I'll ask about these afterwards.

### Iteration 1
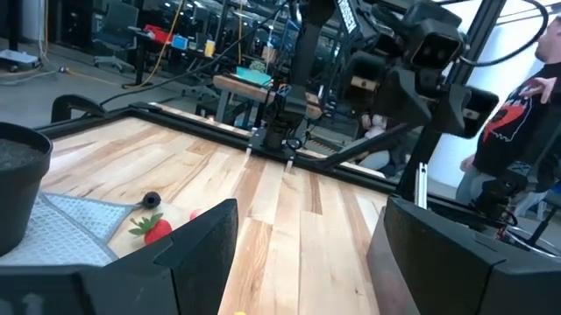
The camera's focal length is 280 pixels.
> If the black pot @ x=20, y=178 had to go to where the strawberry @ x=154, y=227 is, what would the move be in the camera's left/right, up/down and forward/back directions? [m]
0.072 meters to the right, then 0.063 meters down, then 0.092 meters forward

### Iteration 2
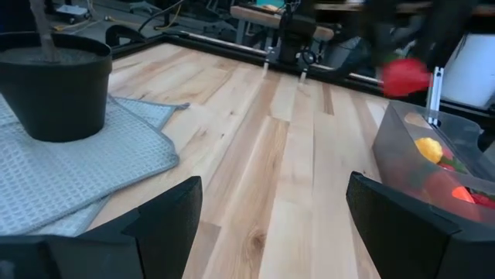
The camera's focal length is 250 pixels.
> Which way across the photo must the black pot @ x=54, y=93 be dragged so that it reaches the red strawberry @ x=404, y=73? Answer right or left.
right
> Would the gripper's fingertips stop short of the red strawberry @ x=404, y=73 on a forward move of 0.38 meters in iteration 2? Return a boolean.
false
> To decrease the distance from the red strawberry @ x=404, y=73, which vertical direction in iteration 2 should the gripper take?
up
